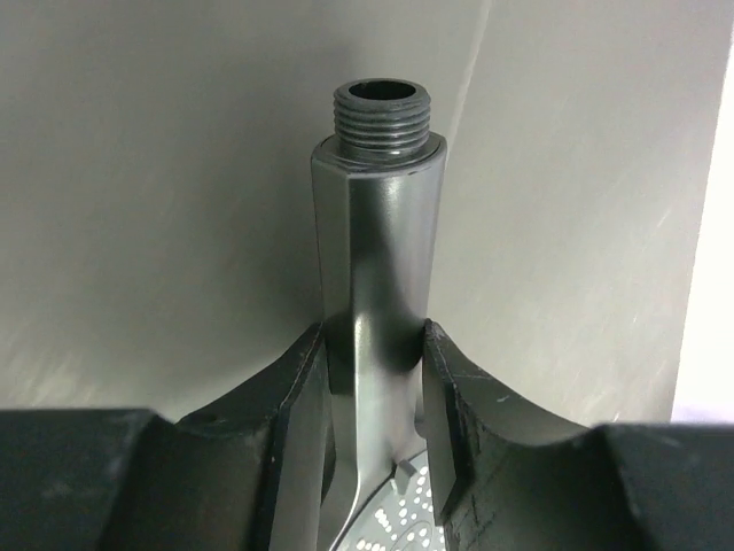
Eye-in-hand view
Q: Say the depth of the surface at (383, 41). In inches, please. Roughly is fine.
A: 5in
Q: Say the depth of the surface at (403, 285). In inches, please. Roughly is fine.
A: 4in
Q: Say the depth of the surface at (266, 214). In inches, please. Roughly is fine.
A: 5in
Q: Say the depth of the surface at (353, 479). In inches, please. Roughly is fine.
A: 6in
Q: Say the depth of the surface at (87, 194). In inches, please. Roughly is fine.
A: 4in
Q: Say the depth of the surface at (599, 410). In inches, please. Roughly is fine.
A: 15in
